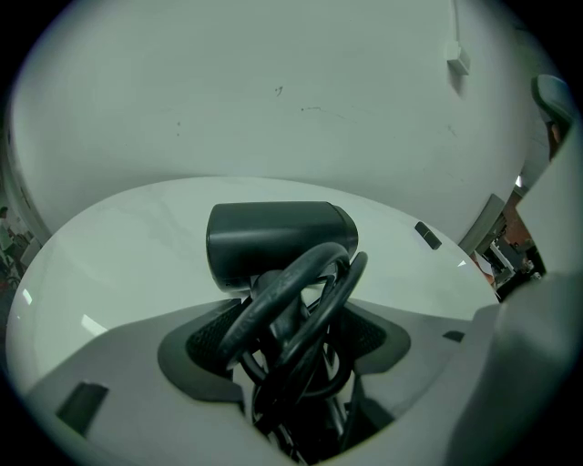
Find out if the point at (370,172) is farther than 0.2 m from the camera
(yes/no) Yes
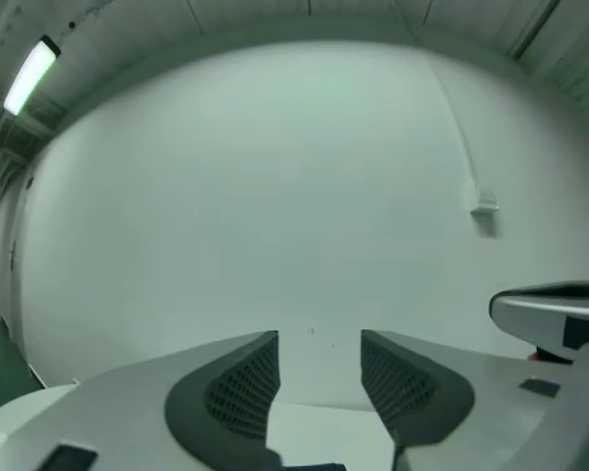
Find out if the point at (246,208) is farther than 0.2 m from the camera
(yes/no) Yes
